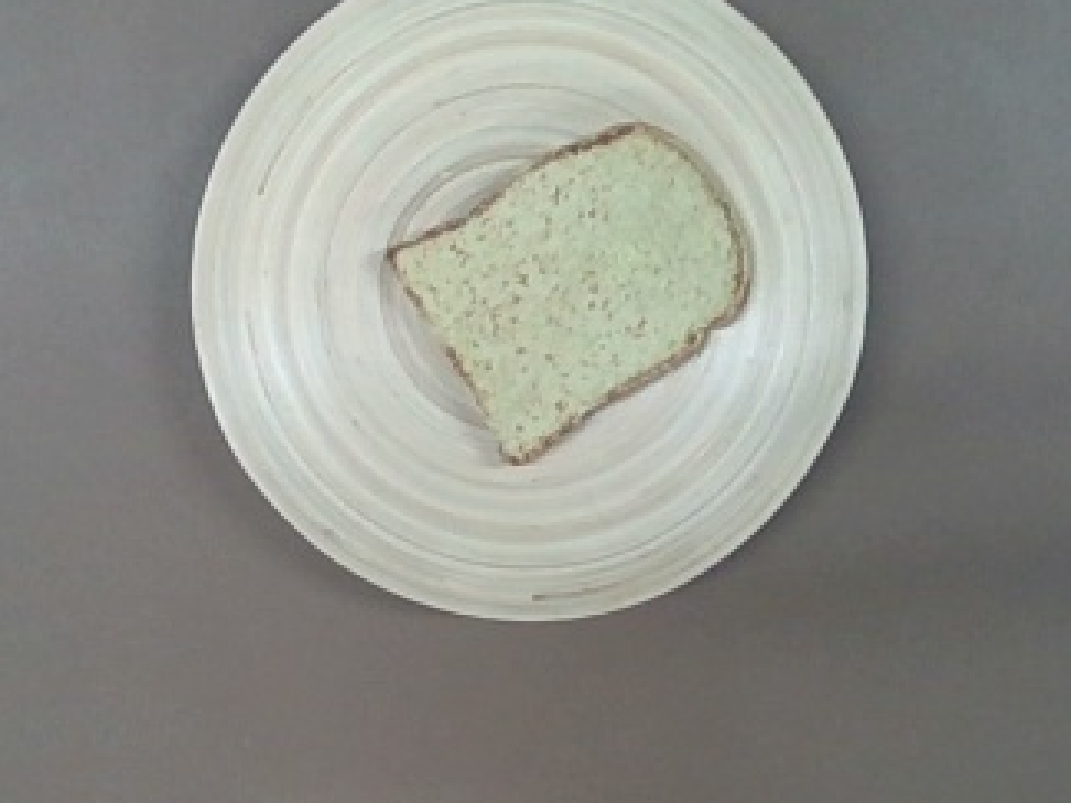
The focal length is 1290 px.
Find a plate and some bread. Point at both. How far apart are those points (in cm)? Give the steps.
Plate: at (477, 61), depth ≈ 57.5 cm
Bread: at (596, 269), depth ≈ 58.1 cm
Difference across the image ≈ 10.8 cm
Depth difference = 58.1 - 57.5 = 0.6 cm
Straight-line distance = √(difference across the image² + depth difference²) = √(10.8² + 0.6²) = 10.8 cm
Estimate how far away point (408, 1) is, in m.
0.560
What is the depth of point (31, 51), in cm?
60.8
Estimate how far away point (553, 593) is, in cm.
60.2
